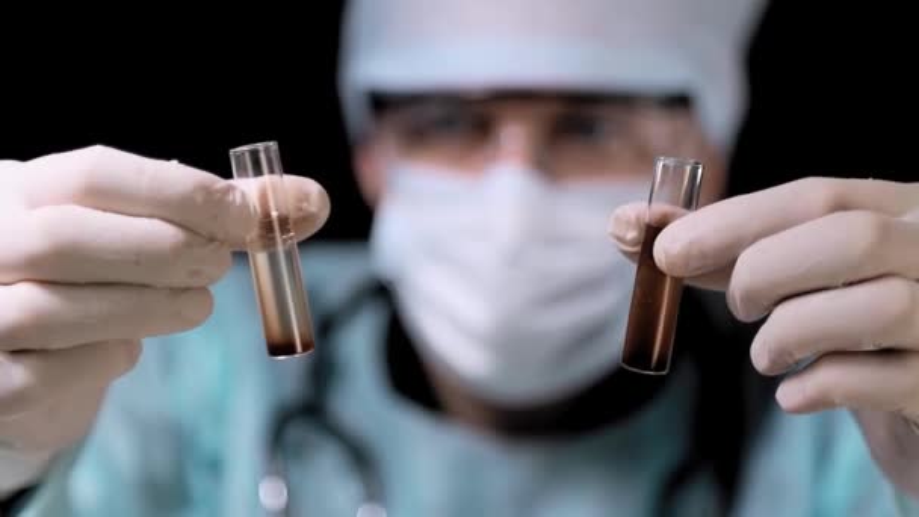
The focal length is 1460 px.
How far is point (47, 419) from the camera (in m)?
0.499
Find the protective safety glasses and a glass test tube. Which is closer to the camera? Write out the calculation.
Protective safety glasses: at (540, 132), depth ≈ 64.3 cm
Glass test tube: at (275, 254), depth ≈ 47.2 cm
Compare the depths: 47.2 < 64.3
Closer: glass test tube
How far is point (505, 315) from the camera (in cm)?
61.4
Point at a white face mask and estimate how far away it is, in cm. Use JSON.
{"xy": [507, 277], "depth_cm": 61.3}
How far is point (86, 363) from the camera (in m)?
0.481
